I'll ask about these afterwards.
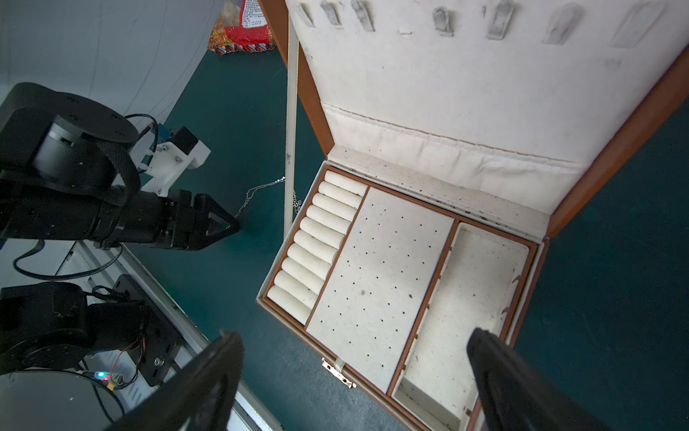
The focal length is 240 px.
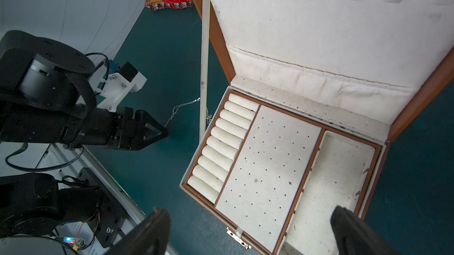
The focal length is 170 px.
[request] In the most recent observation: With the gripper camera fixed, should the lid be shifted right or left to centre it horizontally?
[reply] left
